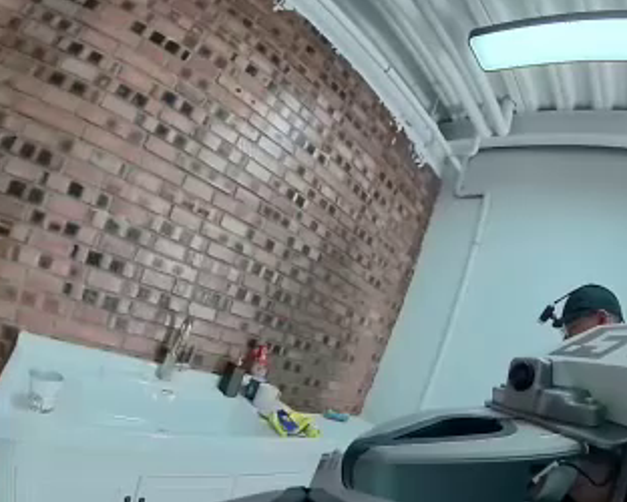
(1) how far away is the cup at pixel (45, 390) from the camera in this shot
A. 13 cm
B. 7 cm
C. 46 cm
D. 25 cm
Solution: C
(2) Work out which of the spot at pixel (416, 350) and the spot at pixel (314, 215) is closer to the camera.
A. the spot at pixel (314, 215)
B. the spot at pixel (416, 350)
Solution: A
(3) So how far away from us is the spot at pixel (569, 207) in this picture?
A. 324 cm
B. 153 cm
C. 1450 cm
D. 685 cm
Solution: B
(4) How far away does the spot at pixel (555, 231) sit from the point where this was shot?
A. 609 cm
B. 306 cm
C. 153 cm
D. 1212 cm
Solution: C
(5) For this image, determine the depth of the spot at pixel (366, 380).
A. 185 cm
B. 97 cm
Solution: A
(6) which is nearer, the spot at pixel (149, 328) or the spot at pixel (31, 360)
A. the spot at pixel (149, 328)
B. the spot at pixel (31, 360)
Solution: B
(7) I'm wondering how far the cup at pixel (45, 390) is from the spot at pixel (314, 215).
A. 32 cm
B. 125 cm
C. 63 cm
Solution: B
